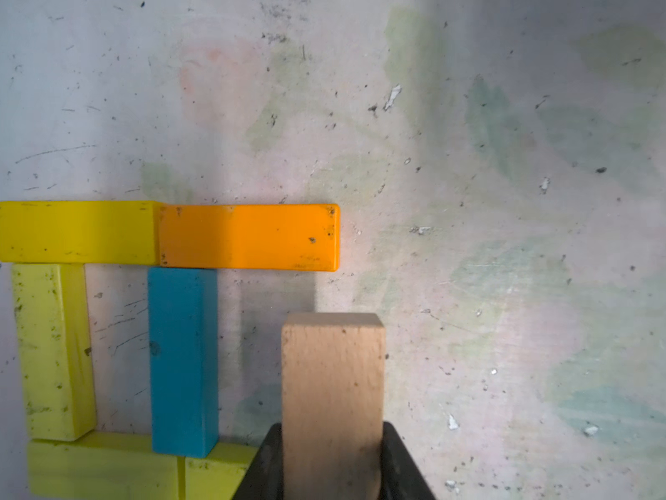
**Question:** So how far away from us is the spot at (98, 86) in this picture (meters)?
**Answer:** Looks like 0.148 meters.

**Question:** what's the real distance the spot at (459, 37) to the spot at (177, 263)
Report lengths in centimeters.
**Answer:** Close to 16.1 centimeters.

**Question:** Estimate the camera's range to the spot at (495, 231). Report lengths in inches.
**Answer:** Depth: 5.1 inches.

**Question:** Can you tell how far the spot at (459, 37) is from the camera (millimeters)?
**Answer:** It's roughly 130 millimeters from the lens.

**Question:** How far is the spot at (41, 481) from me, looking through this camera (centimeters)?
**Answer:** Somewhere near 14.3 centimeters.

